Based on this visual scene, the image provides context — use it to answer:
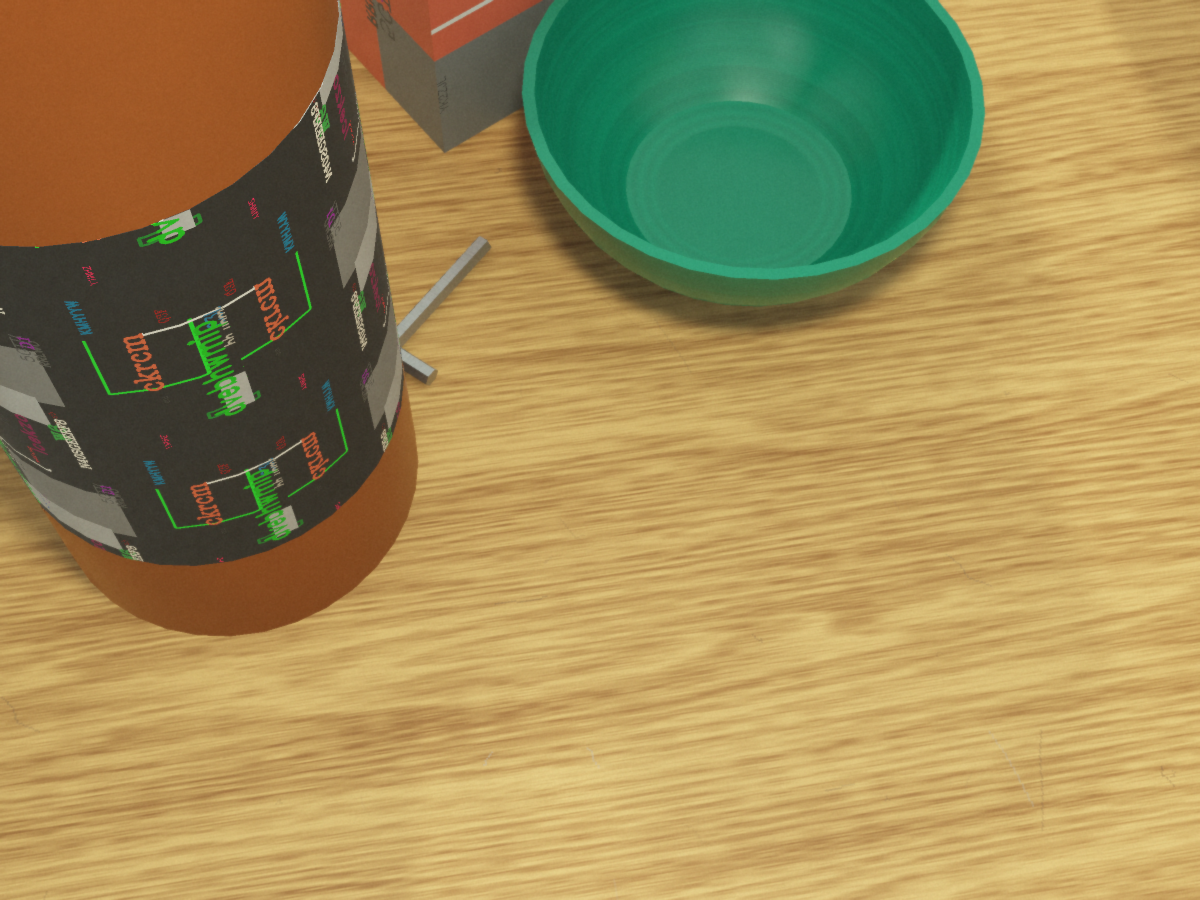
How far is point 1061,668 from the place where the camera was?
37.8 centimetres

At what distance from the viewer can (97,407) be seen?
0.284 metres

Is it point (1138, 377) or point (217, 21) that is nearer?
point (217, 21)

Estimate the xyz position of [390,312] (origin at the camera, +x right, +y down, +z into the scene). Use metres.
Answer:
(-0.044, -0.029, 0.339)

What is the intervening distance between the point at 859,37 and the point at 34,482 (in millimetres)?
244

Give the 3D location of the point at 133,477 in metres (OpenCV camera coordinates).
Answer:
(-0.089, 0.005, 0.308)

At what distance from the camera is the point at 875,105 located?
437 mm

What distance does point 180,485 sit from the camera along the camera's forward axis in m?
0.312

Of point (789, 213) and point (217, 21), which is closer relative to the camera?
point (217, 21)

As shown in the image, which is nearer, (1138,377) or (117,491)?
(117,491)

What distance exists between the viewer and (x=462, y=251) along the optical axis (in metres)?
0.432

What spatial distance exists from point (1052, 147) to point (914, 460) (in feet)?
0.361

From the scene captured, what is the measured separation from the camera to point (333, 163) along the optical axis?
0.273 meters

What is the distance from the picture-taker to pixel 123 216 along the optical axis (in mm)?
241

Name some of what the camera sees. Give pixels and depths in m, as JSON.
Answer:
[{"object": "bowl", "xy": [753, 136], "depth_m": 0.446}]

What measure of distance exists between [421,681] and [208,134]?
0.559 ft

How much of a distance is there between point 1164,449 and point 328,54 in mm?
245

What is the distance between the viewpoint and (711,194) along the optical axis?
1.433 feet
